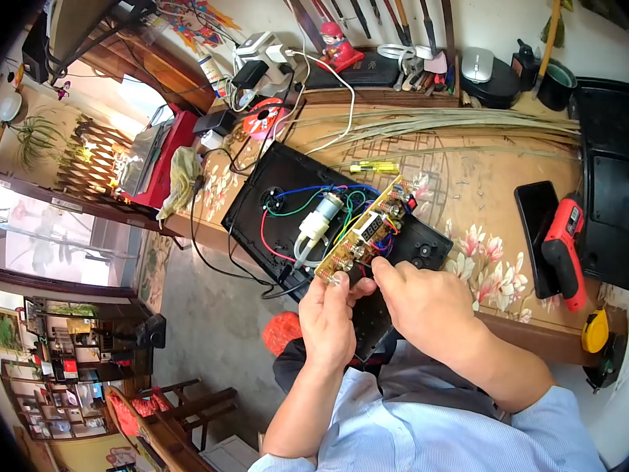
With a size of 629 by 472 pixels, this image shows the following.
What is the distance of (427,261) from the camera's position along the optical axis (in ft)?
0.933

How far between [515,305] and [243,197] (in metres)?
0.497

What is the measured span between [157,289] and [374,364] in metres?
2.150

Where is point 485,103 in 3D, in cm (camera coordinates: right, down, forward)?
(32.5, -26.0, 32.7)

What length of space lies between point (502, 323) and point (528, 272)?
8.2 centimetres

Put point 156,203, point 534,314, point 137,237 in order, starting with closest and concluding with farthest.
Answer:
1. point 534,314
2. point 156,203
3. point 137,237

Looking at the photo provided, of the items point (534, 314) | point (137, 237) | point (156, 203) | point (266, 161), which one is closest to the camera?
point (534, 314)

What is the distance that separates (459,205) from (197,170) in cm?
59.3

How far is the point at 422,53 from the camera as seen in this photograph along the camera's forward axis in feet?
1.069

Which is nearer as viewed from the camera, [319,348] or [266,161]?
[319,348]

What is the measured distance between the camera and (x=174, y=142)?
583 mm

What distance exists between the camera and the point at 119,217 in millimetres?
1455

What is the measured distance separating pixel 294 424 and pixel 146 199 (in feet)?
2.177

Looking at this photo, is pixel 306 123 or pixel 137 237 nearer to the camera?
pixel 306 123

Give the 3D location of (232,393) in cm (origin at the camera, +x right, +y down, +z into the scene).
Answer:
(-54.4, 101.3, 125.9)

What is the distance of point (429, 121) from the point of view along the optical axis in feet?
1.061

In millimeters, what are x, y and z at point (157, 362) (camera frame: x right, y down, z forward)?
(-1587, 1234, 1784)

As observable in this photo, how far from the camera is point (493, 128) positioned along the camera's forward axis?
288 mm

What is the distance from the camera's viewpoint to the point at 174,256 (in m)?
1.745

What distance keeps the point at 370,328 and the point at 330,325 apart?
98 mm

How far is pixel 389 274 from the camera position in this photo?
9.04 inches

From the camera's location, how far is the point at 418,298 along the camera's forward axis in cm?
20.2
